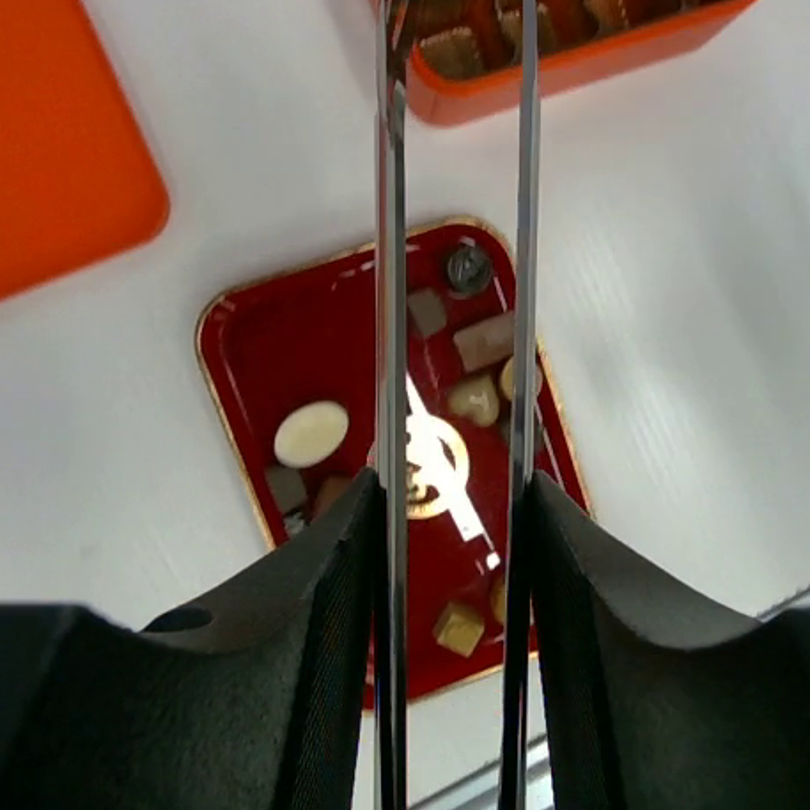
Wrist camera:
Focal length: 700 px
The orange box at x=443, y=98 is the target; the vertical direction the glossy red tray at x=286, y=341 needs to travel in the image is up.
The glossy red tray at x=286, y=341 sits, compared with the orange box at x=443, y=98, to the left in the photo.
